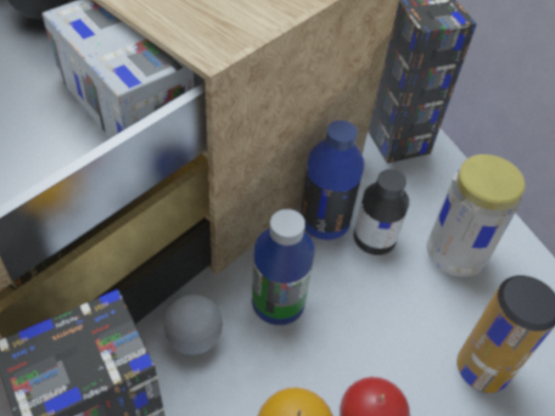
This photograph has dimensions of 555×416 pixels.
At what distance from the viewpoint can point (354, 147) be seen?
0.643 m

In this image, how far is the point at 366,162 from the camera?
31.58 inches

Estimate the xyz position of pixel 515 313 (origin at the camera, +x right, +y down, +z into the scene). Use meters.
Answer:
(0.193, 0.085, 0.524)

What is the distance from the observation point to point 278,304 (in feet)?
2.035

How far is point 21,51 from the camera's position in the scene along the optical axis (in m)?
0.609

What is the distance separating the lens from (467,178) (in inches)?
24.23

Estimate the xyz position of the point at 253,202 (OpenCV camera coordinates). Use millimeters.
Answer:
(-24, -6, 650)

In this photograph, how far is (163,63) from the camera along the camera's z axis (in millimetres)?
499

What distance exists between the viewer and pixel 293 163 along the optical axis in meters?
0.668

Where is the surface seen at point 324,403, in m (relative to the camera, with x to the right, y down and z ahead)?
(0.040, 0.167, 0.552)

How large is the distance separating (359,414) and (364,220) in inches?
8.33

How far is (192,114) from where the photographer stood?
1.646 ft

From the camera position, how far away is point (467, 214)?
24.51 inches

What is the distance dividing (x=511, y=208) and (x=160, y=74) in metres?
0.357
